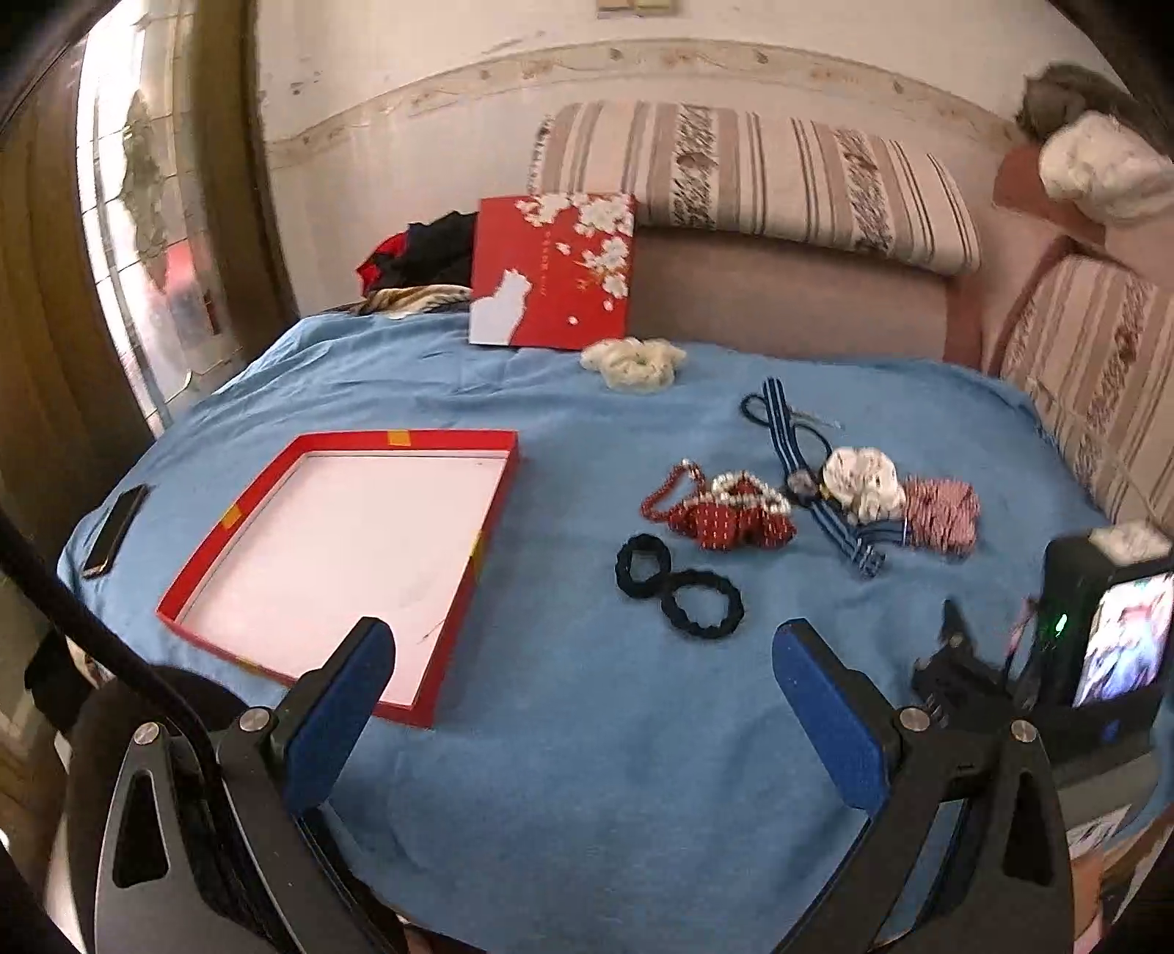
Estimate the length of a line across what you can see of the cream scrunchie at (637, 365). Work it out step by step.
True size ≈ 11.9 cm
Edges: (580, 362), (677, 367)
Apparent size = √((677 - 580)² + (367 - 362)²) = 97 px
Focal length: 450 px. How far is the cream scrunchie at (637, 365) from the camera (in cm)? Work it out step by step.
Depth = focal length × true size / apparent size = 450 × 11.9 / 97 = 55.2 cm
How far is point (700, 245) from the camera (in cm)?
59.8
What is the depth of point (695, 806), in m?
0.183
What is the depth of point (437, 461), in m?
0.412
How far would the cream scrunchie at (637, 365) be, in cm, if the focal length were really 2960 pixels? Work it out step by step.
Depth = focal length × true size / apparent size = 2960 × 11.9 / 97 = 363.1 cm
